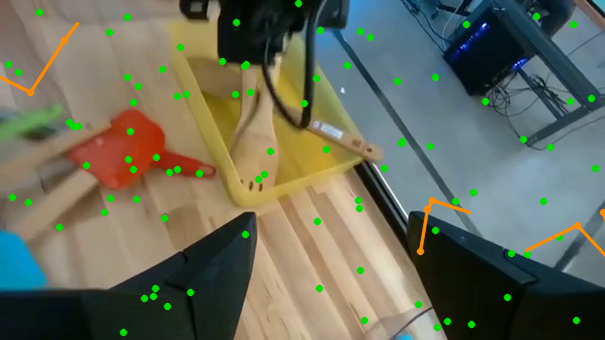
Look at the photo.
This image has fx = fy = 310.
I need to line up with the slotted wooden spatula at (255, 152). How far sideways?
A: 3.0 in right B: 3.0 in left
B: 3.0 in left

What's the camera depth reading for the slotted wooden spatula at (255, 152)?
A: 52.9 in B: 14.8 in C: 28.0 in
B: 14.8 in

